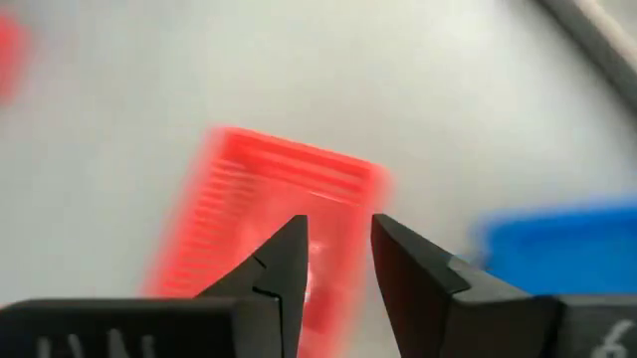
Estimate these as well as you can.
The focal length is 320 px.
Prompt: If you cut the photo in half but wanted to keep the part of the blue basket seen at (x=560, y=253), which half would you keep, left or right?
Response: Right

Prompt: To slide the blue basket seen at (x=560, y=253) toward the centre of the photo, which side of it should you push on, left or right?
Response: Right

